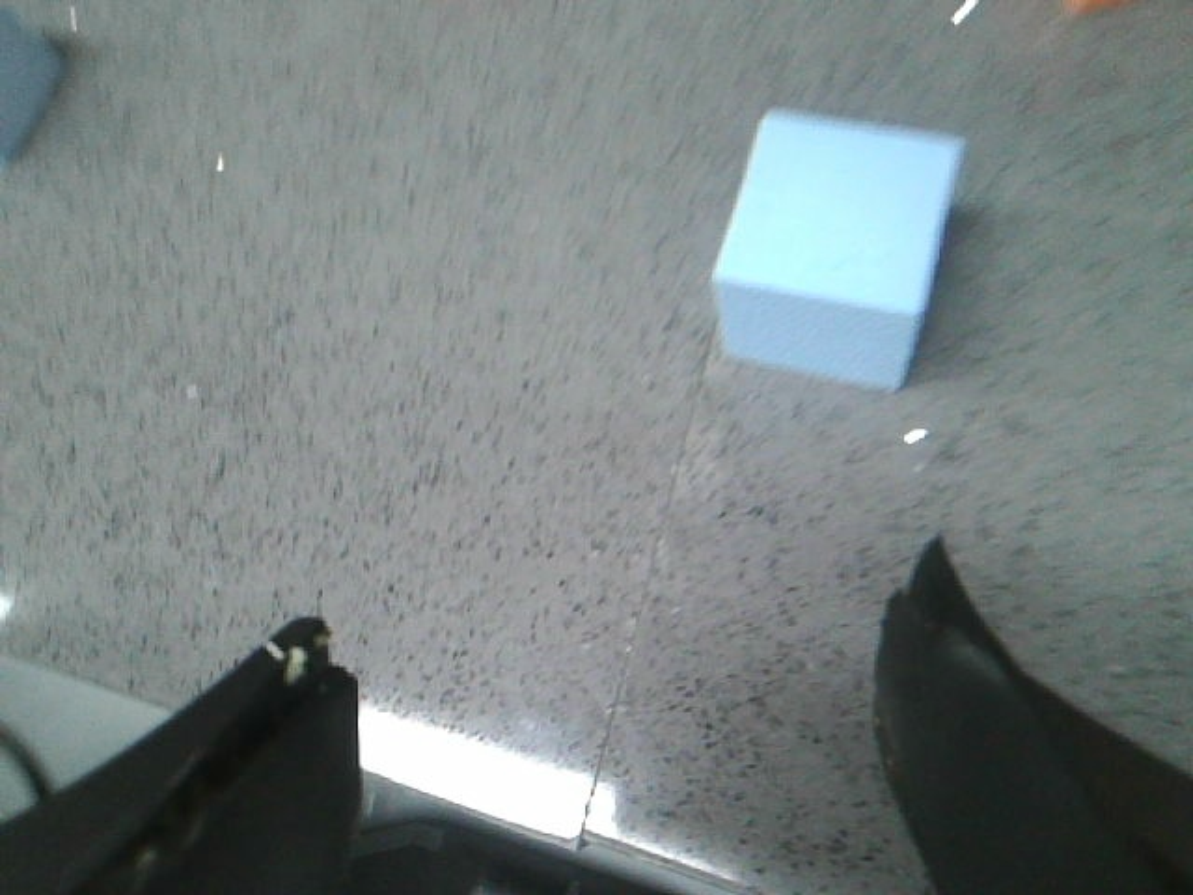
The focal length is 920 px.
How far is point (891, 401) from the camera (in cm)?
31.5
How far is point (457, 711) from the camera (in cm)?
30.3
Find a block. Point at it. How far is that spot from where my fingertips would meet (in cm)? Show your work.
Where the fingertips would meet: at (614, 677), depth ≈ 11.7 cm
Block: at (830, 250), depth ≈ 27.4 cm
Forward = object depth - fingertip depth = 27.4 - 11.7 = 15.7 cm
Right of the fingertips ≈ 6.8 cm
Down from the fingertips ≈ -8.4 cm
Total distance = √(forward² + right² + down²) = √(15.7² + 6.8² + (-8.4)²) = 19.1 cm
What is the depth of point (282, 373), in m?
0.360
